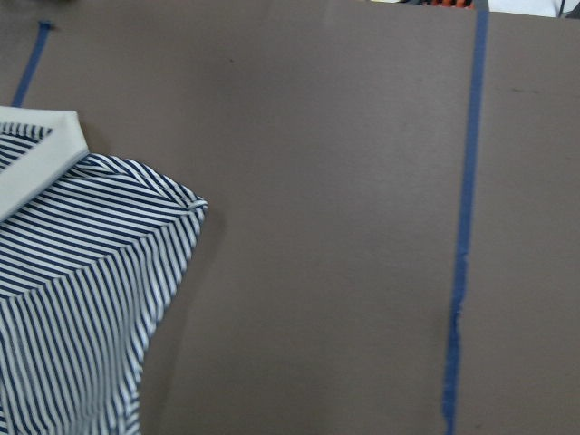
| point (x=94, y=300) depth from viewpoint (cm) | 33.1 |
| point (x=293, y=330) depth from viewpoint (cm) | 31.5 |
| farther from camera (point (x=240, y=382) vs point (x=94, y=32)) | point (x=94, y=32) |
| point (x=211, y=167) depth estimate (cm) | 35.5 |
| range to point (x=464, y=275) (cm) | 31.7 |
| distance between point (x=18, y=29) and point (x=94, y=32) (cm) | 7.8 |
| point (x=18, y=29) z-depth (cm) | 40.5 |
